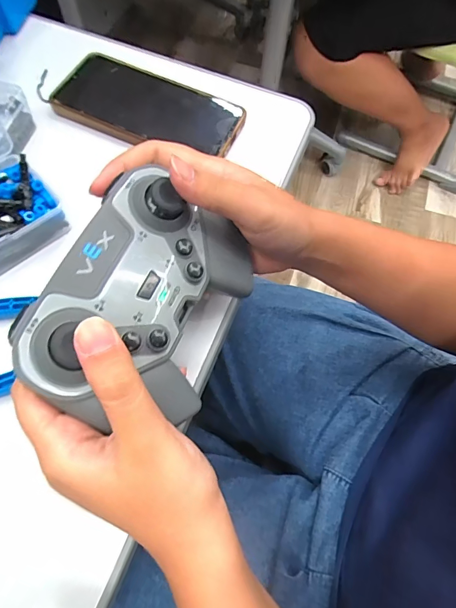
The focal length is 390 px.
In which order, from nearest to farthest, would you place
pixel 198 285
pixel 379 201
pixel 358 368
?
pixel 198 285
pixel 358 368
pixel 379 201

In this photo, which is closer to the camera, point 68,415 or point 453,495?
point 68,415

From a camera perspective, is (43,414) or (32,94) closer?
(43,414)

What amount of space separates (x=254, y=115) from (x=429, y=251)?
0.712 ft

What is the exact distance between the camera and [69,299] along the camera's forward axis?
0.612 feet

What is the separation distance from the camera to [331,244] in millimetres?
268

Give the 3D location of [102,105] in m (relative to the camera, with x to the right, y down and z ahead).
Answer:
(-0.105, -0.166, 0.328)

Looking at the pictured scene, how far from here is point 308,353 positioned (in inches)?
17.25

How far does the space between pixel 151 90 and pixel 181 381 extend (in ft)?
0.87

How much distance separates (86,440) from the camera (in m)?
0.18

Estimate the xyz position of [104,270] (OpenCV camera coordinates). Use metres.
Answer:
(-0.062, -0.017, 0.196)

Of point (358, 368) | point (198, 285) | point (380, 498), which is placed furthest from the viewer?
point (358, 368)

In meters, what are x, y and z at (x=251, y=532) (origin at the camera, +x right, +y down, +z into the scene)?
(0.022, 0.212, 0.364)

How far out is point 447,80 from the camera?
1.21 meters

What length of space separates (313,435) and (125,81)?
0.38 m

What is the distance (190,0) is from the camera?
49.60 inches

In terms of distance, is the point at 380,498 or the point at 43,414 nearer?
the point at 43,414

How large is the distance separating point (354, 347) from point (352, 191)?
833mm

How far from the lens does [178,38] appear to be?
1.20m

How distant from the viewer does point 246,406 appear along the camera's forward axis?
1.516 ft

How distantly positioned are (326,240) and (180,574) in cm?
20.7

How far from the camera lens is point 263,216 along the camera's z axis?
220 mm

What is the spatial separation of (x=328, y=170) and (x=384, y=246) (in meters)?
0.92
